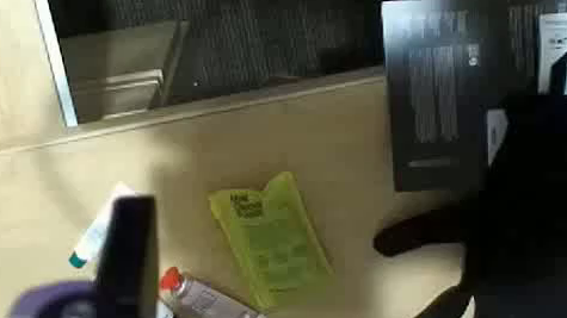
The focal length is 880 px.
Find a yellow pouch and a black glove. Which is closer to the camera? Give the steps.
Yellow pouch: pixel (264, 222), depth ≈ 60.6 cm
Black glove: pixel (541, 230), depth ≈ 54.9 cm
Compare the depths: 54.9 < 60.6
Closer to the camera: black glove
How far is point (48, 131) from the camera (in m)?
0.612
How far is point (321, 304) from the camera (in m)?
0.643
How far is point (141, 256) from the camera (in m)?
0.133
